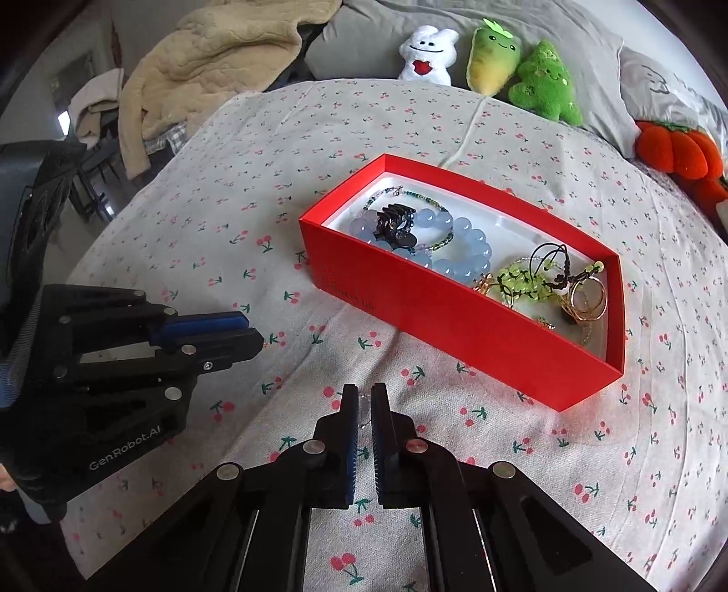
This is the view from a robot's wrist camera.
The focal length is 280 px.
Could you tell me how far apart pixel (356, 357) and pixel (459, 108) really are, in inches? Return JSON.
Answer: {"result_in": 14.8}
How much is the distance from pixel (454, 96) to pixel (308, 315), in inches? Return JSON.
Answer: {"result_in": 15.7}
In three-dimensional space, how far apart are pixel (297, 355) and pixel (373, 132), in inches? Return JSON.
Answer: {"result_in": 12.3}
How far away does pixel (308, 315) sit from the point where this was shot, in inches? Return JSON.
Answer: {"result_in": 6.6}
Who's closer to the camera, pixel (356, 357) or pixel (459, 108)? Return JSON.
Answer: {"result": "pixel (356, 357)"}
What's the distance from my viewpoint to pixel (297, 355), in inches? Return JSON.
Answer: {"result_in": 6.1}
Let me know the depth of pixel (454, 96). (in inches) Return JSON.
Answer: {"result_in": 12.0}
